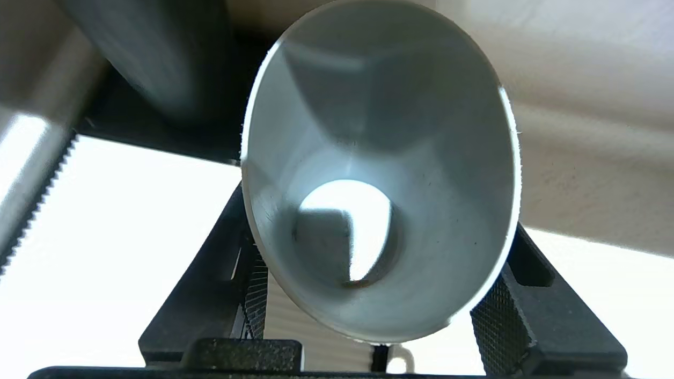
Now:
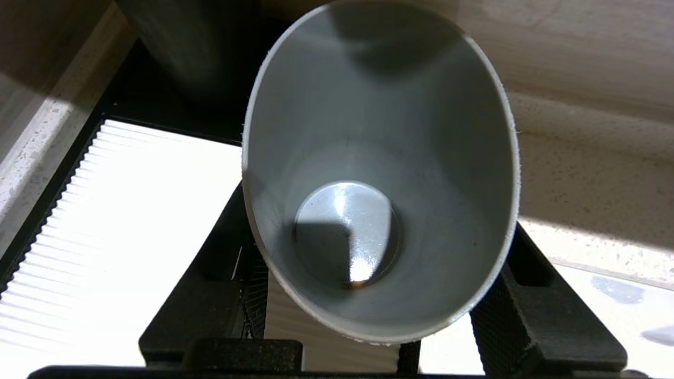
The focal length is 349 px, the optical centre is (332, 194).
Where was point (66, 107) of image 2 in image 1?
[43, 122]
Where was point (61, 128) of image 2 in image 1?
[38, 143]
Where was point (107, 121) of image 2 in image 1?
[80, 136]
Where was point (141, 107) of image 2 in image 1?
[117, 124]
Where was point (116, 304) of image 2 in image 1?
[94, 324]
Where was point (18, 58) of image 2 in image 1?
out of view
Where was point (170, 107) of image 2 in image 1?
[146, 123]
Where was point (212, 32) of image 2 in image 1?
[181, 56]
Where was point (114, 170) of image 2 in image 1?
[90, 189]
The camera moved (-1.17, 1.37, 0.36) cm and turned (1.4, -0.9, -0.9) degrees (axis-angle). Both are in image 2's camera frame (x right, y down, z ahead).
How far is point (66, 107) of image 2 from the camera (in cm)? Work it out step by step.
Match in image 1: (43, 122)
Lens distortion: small
With the camera's turn undone = (43, 122) rotated by (-1.4, 0.9, 0.9) degrees = (55, 127)
Parallax in y = 127 - 107 = 20 px
Pixels from centre = 127 - 194 = -67 px
Depth = (focal length * move down - pixels from centre * move ahead) / parallax = (349 * 1.37 - (-67) * 0.36) / 20 = (478.13 - (-24.12)) / 20 = 502.25 / 20 = 25.1 cm
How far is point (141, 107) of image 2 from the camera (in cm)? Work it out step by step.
Match in image 1: (117, 124)
Lens distortion: small
With the camera's turn undone = (117, 124) rotated by (-1.4, 0.9, 0.9) degrees = (127, 130)
Parallax in y = 130 - 107 = 23 px
Pixels from centre = 130 - 194 = -64 px
Depth = (focal length * move down - pixels from centre * move ahead) / parallax = (349 * 1.37 - (-64) * 0.36) / 23 = (478.13 - (-23.04)) / 23 = 501.17 / 23 = 21.8 cm
